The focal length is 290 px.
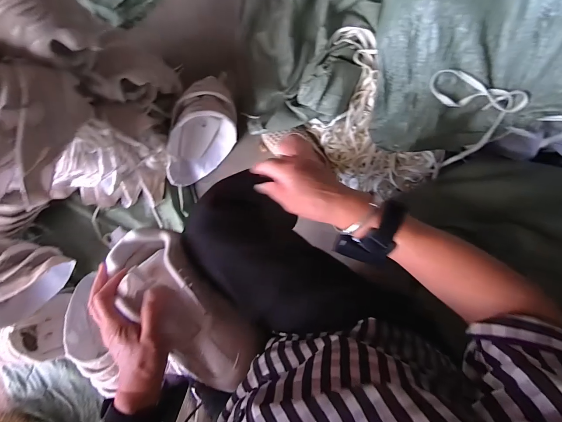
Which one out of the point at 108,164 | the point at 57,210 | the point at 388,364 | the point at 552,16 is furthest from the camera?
the point at 57,210

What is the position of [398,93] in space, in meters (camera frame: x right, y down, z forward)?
(0.204, -0.204, 0.502)

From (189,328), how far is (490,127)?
0.552m

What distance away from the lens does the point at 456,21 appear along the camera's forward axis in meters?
0.419

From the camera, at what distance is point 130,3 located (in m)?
0.819

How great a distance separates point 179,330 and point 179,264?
8.3cm

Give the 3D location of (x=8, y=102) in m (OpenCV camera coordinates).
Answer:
(-0.383, -0.153, 0.408)

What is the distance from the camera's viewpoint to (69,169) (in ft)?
1.933

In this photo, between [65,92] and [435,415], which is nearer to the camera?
[435,415]

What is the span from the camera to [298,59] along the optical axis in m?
0.759

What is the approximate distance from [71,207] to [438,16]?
0.970 m

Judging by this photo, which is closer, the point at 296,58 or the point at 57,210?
the point at 296,58

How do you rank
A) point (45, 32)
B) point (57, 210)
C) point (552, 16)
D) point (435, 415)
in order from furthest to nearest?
point (57, 210)
point (45, 32)
point (552, 16)
point (435, 415)

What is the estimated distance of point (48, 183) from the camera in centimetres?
50.6

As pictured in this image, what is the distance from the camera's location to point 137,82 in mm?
602

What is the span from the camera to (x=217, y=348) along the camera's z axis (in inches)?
14.64

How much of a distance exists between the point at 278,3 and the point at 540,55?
2.054ft

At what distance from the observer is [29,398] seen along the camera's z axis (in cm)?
88.2

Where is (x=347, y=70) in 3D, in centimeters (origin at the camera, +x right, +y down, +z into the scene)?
(15.3, -32.3, 67.0)

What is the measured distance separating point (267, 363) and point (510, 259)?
0.656 metres

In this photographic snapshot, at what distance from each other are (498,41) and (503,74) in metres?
0.049

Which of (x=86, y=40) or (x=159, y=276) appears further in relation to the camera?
(x=86, y=40)

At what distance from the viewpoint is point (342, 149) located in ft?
2.269
